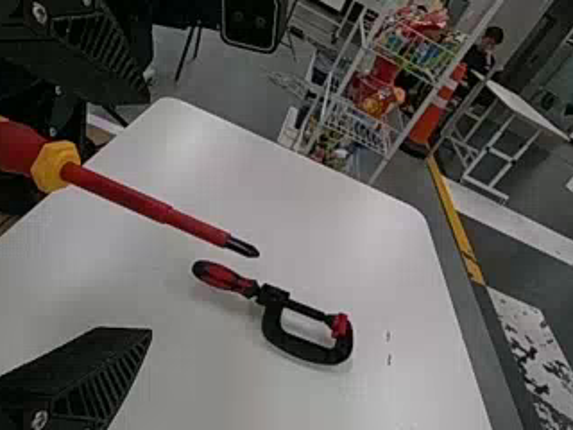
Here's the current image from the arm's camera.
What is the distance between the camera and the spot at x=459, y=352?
around 55 centimetres
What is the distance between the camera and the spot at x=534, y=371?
around 177 centimetres
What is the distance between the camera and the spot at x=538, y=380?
around 173 centimetres
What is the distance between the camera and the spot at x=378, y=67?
around 173 centimetres
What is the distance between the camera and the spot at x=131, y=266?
around 43 centimetres
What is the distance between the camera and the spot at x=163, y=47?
around 280 centimetres
